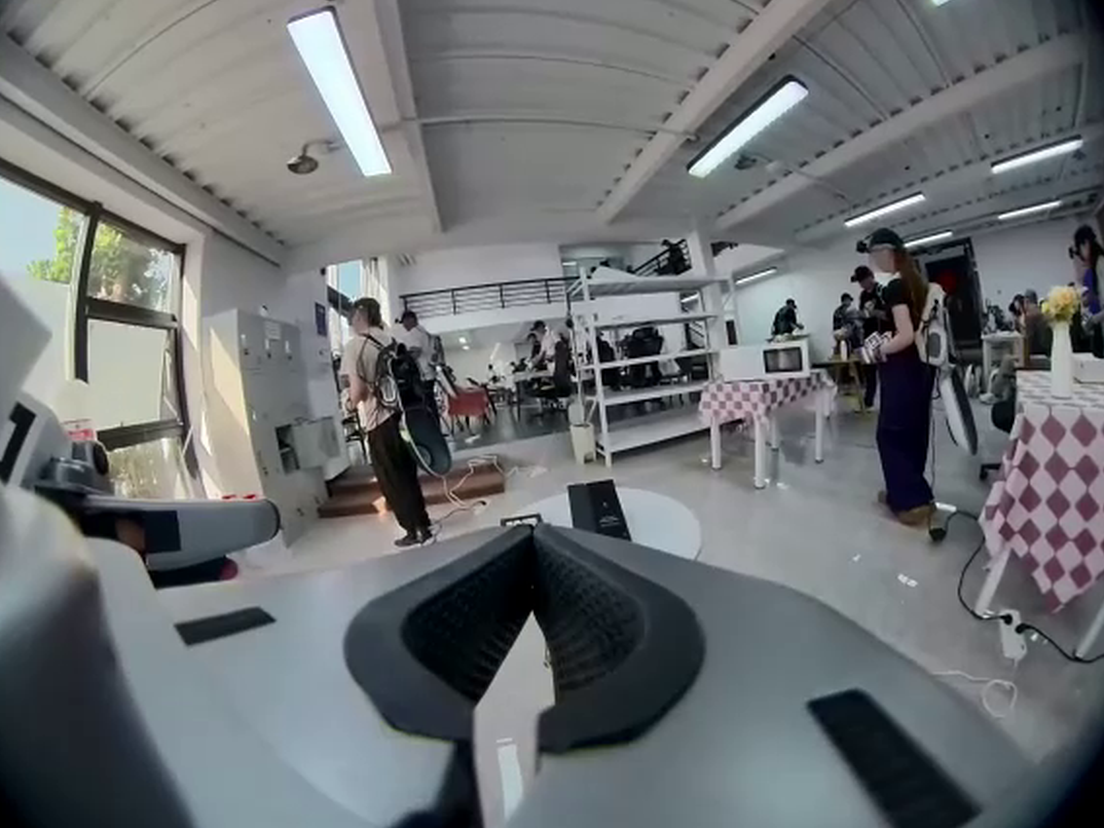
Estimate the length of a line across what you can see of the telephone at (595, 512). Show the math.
Actual size ~ 11.9 cm
Opposite edges: (570, 516), (622, 509)
Apparent size = sqrt((622 - 570)**2 + (516 - 509)**2) = 52 px
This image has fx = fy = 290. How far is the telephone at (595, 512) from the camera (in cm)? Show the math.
Depth = focal length * actual size / apparent size = 290 * 11.9 / 52 = 66.4 cm
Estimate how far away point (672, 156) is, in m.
2.180
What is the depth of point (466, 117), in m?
1.486
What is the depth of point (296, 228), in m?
2.322
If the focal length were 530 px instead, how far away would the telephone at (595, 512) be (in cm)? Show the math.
Depth = focal length * actual size / apparent size = 530 * 11.9 / 52 = 121.3 cm
